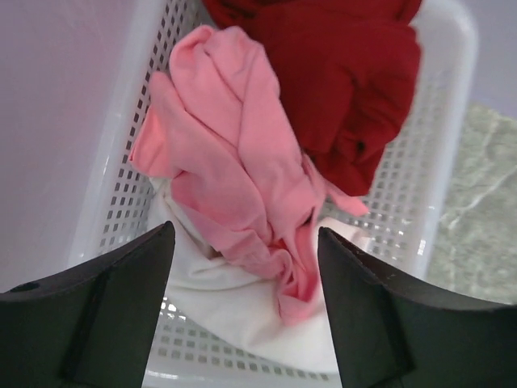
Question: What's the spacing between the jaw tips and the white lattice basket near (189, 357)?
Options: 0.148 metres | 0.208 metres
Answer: 0.148 metres

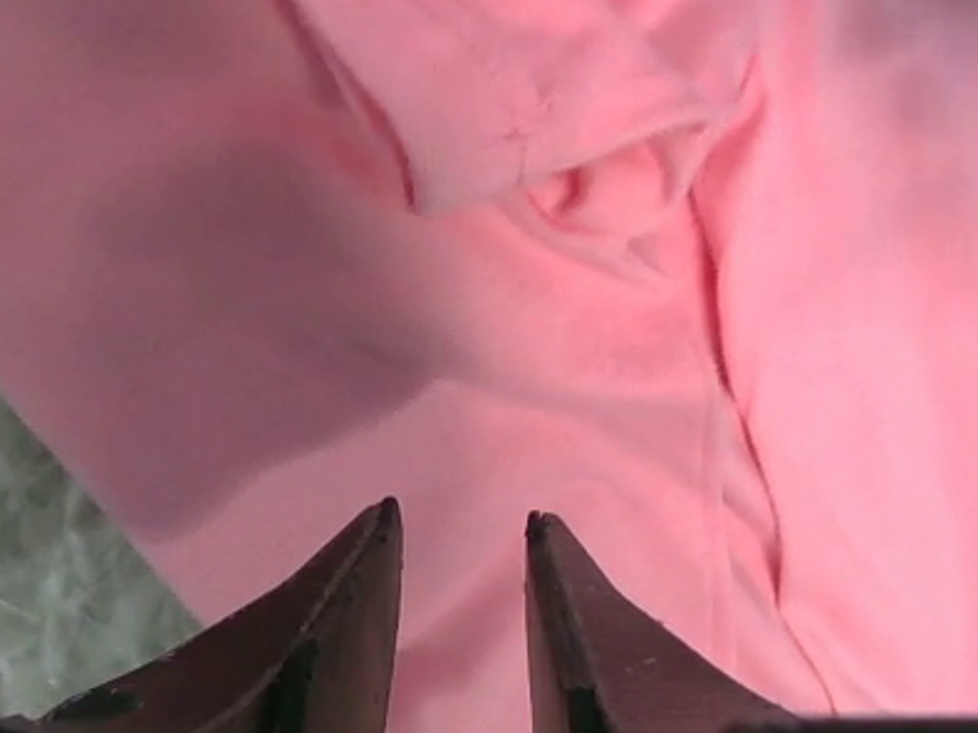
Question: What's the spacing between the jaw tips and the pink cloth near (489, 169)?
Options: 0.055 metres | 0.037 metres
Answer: 0.055 metres

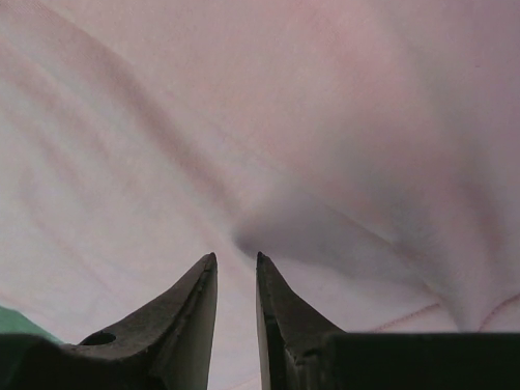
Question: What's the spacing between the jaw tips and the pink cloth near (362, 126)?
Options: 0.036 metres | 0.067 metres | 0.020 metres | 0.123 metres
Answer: 0.067 metres

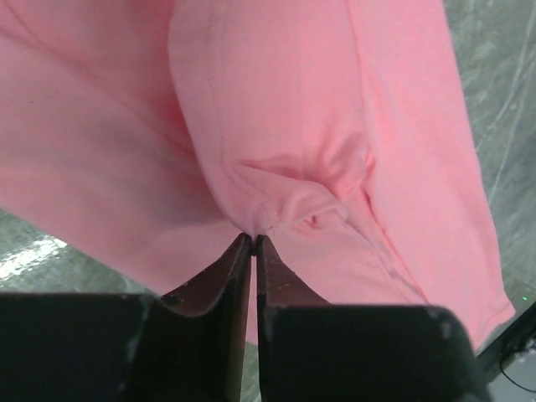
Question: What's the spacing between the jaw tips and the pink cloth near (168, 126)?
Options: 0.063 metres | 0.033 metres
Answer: 0.063 metres

